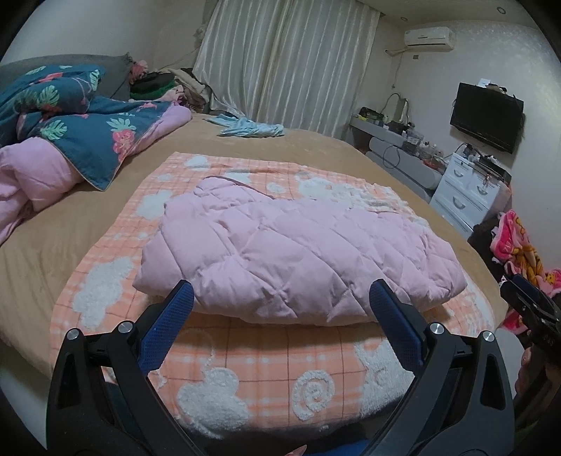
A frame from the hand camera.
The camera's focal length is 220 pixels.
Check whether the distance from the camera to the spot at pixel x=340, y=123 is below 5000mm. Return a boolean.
True
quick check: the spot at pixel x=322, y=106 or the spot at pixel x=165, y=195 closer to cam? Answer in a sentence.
The spot at pixel x=165, y=195 is nearer.
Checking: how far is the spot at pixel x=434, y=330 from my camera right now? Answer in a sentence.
It's about 61mm away.
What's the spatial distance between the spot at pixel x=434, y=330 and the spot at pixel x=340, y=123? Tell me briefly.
About 3140mm, straight-line.
